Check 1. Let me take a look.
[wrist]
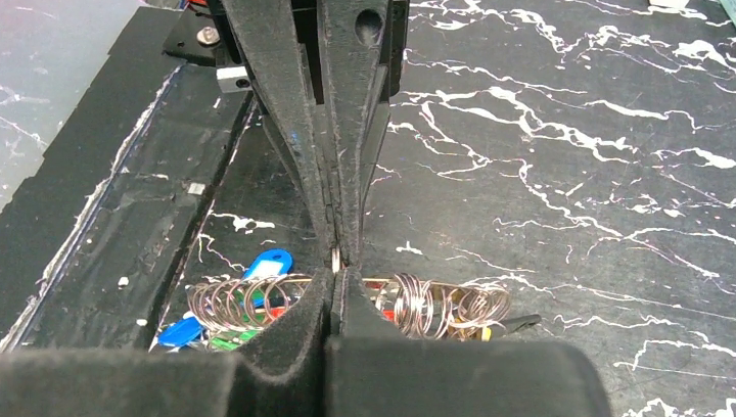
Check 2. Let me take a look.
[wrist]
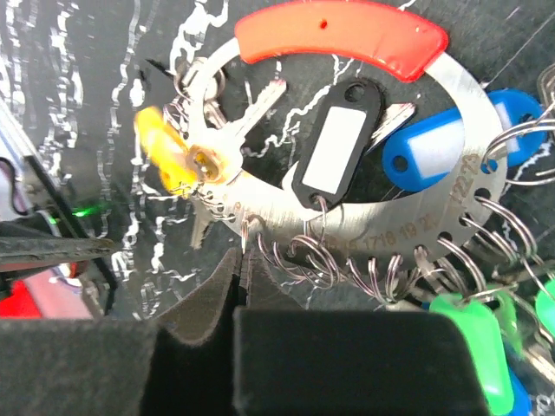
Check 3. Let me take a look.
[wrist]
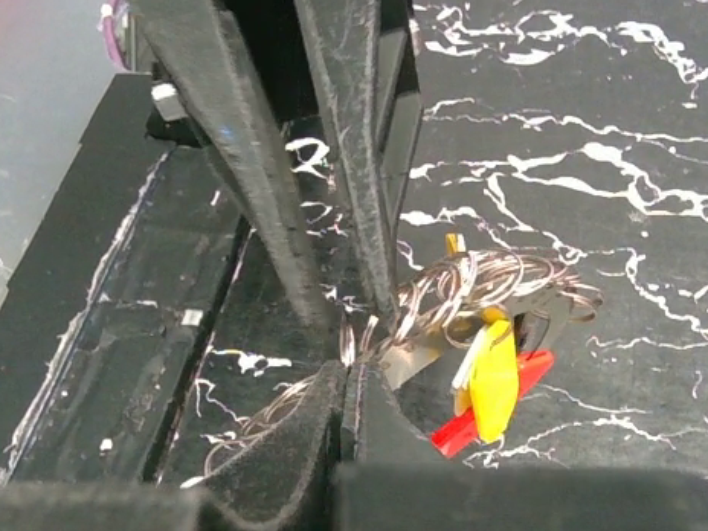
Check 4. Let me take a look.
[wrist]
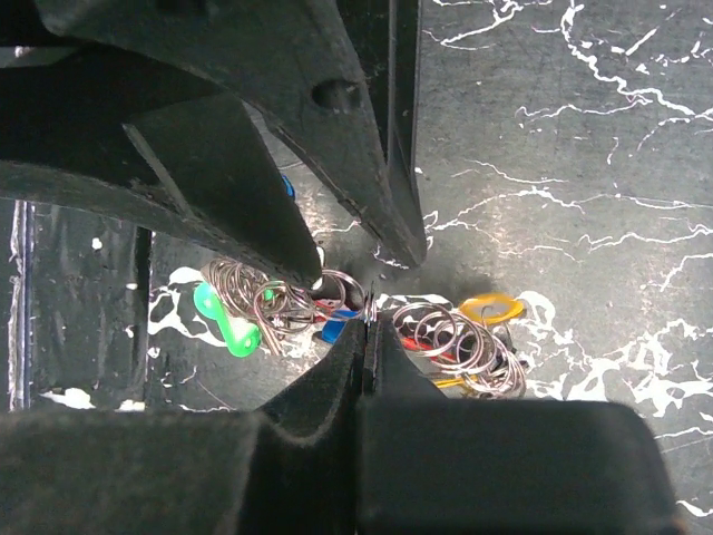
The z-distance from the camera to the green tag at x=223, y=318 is 25.4 cm.
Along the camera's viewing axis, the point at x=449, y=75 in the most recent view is 23.6 cm out.
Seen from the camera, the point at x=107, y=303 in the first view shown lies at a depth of 25.3 cm.
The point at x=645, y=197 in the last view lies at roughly 22.7 cm from the camera.
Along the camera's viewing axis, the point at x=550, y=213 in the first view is 29.8 cm out.
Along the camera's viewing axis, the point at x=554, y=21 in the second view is 9.7 cm out.
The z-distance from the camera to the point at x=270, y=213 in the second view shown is 15.9 cm.
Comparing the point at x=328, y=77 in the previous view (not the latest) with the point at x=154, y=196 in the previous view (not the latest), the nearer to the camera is the point at x=328, y=77 in the previous view (not the latest).
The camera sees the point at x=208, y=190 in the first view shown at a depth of 29.8 cm.
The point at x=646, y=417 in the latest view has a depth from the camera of 23.7 cm.
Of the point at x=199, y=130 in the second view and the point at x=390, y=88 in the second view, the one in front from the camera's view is the point at x=390, y=88 in the second view.
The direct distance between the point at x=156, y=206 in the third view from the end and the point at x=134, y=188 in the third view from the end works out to 2.7 cm.
